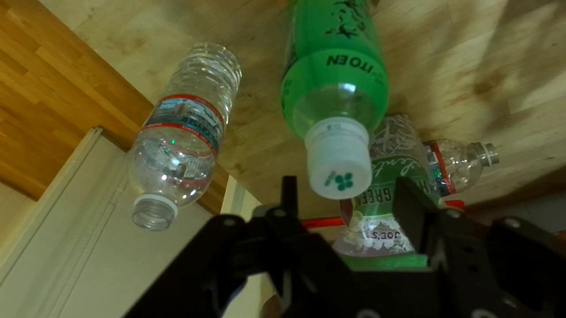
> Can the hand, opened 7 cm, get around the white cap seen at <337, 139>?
yep
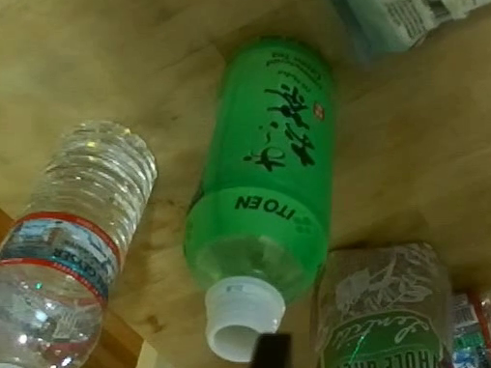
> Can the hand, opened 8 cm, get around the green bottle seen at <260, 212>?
yep
